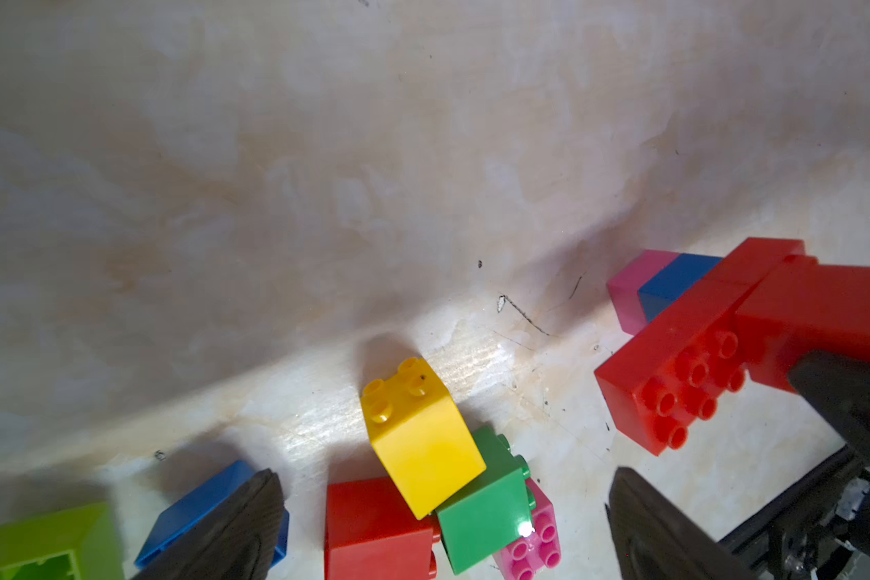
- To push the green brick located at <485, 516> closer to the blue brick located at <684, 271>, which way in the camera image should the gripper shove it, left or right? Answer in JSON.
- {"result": "right"}
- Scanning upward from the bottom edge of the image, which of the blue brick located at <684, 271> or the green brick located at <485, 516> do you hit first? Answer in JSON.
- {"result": "the green brick"}
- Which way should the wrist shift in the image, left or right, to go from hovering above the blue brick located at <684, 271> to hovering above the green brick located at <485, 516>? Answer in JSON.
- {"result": "left"}
